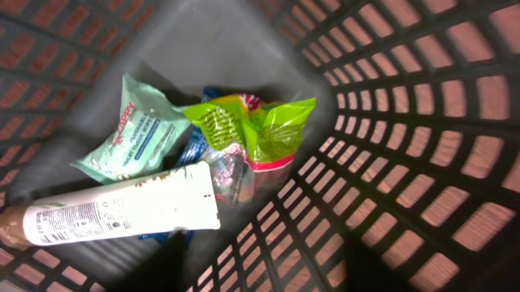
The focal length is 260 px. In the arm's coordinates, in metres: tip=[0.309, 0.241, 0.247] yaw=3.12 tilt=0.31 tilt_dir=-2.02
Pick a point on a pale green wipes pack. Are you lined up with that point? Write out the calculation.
Pale green wipes pack: pixel (127, 157)
Where the gripper would land: (235, 143)
Gap right in the picture ≈ -0.114 m
Gap up in the picture ≈ -0.009 m
Picture right, in the arm's axes = (cos(yaw), sin(yaw)) = (cos(3.12), sin(3.12)) = (-1.000, 0.022)
Picture up, in the arm's axes = (-sin(yaw), cos(yaw)) = (-0.022, -1.000)
Move = gap right × picture right + gap up × picture up = -0.114 × (-1.000, 0.022) + (-0.009) × (-0.022, -1.000) = (0.114, 0.006) m
Goal = tip + move = (0.309, 0.241) + (0.114, 0.006) = (0.423, 0.247) m
Distance to move = √(0.114² + 0.006²) = 0.114 m
Lined up (within 0.02 m)? 0.114 ≥ 0.02, so no
